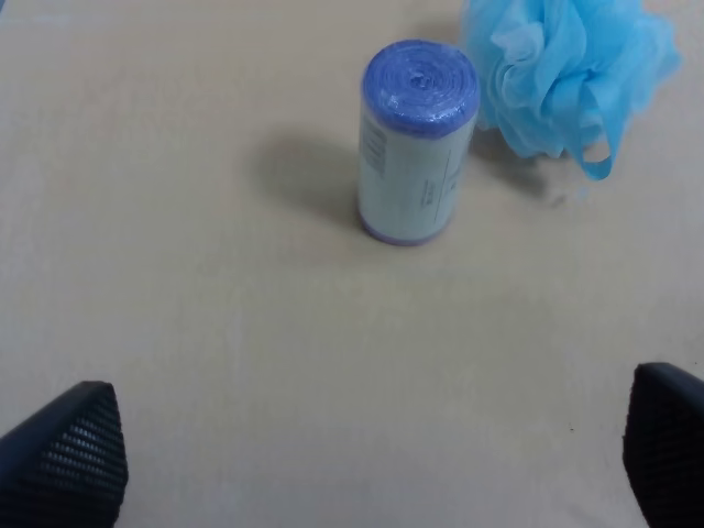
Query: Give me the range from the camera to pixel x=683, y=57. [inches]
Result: 21.3 inches
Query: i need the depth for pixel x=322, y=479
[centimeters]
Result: 35.4 centimeters
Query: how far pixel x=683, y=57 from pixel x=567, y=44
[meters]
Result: 0.200 meters
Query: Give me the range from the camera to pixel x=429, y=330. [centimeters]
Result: 40.2 centimeters
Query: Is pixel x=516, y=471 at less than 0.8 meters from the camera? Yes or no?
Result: yes
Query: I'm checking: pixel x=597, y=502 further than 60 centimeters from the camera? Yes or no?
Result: no
